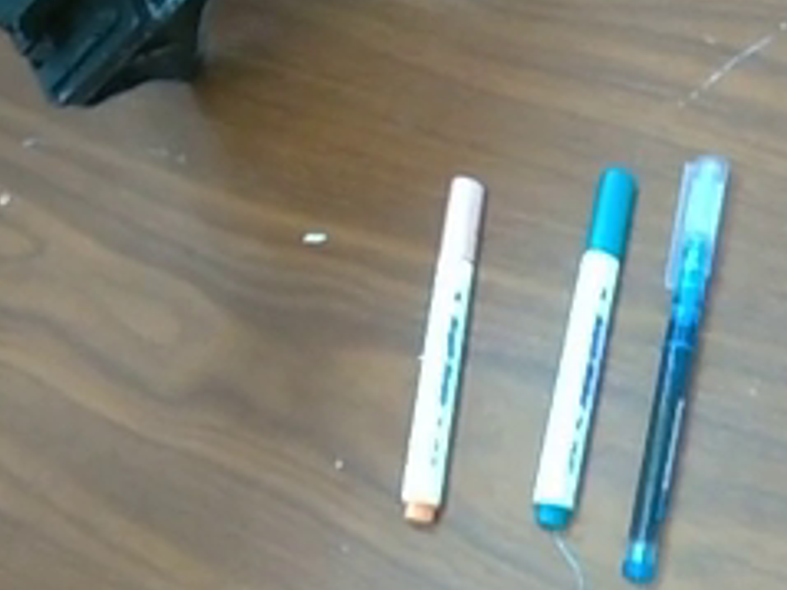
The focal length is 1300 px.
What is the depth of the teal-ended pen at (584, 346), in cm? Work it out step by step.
Real size ≈ 12.2 cm
Edge pixels: (549, 525), (620, 169)
Size in pixels = √((620 − 549)² + (525 − 169)²) = 363 px
Distance from the camera = focal length × real size ÷ size in pixels = 1300 × 12.2 ÷ 363 = 43.7 cm
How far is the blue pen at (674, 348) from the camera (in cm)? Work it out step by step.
Real size ≈ 14.3 cm
Edge pixels: (632, 581), (709, 156)
Size in pixels = √((709 − 632)² + (581 − 156)²) = 432 px
Distance from the camera = focal length × real size ÷ size in pixels = 1300 × 14.3 ÷ 432 = 43.0 cm
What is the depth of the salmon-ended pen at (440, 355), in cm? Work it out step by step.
Real size ≈ 12.2 cm
Edge pixels: (418, 523), (465, 180)
Size in pixels = √((465 − 418)² + (523 − 180)²) = 346 px
Distance from the camera = focal length × real size ÷ size in pixels = 1300 × 12.2 ÷ 346 = 45.8 cm
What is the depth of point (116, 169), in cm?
52.2
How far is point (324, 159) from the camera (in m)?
0.488
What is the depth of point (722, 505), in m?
0.407
